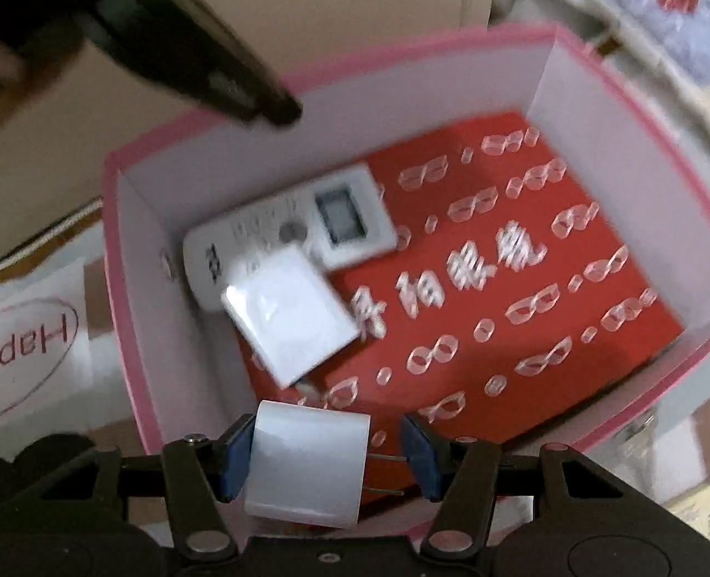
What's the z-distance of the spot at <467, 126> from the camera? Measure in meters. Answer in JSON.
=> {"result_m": 0.260}
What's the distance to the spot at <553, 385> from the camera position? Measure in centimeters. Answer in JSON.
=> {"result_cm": 19.2}
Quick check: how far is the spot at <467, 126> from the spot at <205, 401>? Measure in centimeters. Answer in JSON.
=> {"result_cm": 23.8}
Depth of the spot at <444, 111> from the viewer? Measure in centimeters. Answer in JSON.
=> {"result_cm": 24.8}
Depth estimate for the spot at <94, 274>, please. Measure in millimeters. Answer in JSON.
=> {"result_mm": 269}
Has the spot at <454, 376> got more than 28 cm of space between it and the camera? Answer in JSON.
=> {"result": false}
